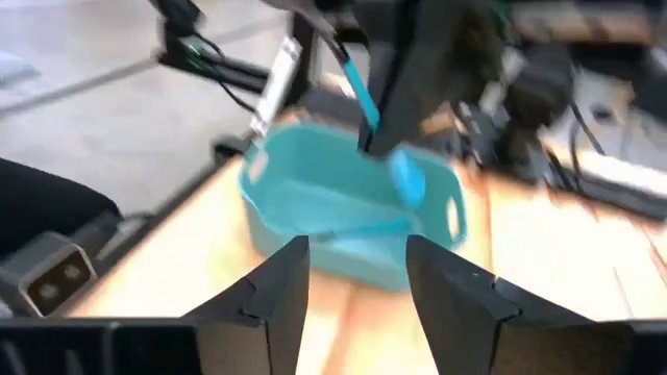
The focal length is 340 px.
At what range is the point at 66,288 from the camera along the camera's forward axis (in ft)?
0.797

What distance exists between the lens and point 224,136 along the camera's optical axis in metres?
0.461

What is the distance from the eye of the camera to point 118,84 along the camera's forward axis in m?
2.177

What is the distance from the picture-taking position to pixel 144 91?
7.148 ft

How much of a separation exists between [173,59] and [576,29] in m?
0.631

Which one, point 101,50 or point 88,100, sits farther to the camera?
point 101,50

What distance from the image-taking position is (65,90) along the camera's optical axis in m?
2.019

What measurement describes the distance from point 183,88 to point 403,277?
2399 mm

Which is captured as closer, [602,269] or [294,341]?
[294,341]

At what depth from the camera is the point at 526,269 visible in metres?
0.374

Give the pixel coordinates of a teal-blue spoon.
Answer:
(405,174)

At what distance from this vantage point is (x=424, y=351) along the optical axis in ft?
0.916

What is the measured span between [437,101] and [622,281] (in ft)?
1.259

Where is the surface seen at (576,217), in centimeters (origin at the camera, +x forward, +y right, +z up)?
(47.1, 34.7, -3.9)

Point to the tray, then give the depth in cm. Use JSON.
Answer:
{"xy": [312, 198], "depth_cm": 39.8}

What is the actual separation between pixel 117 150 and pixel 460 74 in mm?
1881

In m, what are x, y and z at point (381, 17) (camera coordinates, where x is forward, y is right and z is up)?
(0.171, 0.026, 0.088)

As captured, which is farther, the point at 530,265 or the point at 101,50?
the point at 101,50

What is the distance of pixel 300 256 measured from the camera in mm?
86
